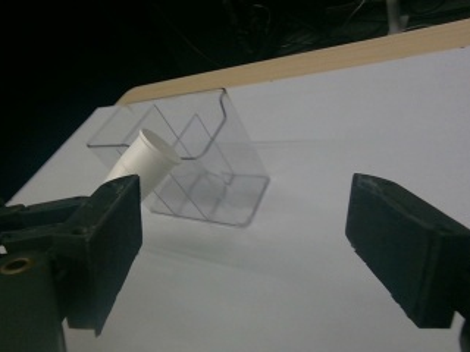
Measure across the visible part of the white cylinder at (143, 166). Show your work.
Real size ≈ 2.3 cm
Opposite edges: (125, 153), (160, 179)
Size in the image = sqrt((160 - 125)^2 + (179 - 153)^2) = 44 px
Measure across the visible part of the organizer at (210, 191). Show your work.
Real size ≈ 14.8 cm
Opposite edges: (140, 103), (254, 216)
Size in the image = sqrt((254 - 140)^2 + (216 - 103)^2) = 161 px
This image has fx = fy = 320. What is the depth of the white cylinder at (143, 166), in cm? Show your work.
Depth = focal length * real size / size in the image = 320 * 2.3 / 44 = 16.7 cm
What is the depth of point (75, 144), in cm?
57.7
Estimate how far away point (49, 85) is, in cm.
119.5
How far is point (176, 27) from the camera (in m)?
1.49
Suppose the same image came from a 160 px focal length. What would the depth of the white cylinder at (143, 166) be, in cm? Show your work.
Depth = focal length * real size / size in the image = 160 * 2.3 / 44 = 8.4 cm
